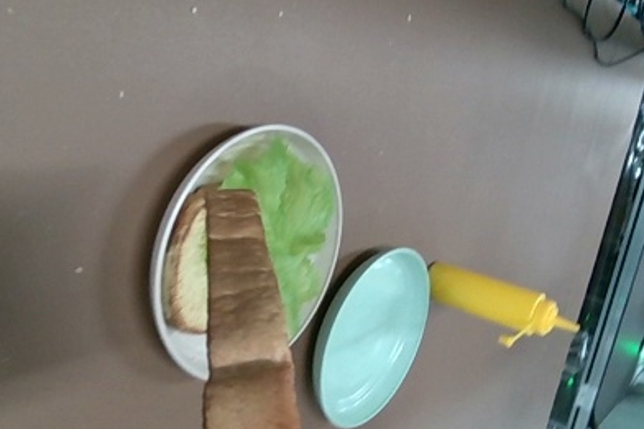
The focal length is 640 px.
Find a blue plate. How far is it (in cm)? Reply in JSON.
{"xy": [373, 327], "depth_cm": 72.0}
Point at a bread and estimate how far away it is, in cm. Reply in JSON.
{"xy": [186, 252], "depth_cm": 42.8}
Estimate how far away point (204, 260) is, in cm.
44.8
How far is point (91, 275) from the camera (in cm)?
40.5
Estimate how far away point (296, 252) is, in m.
0.541
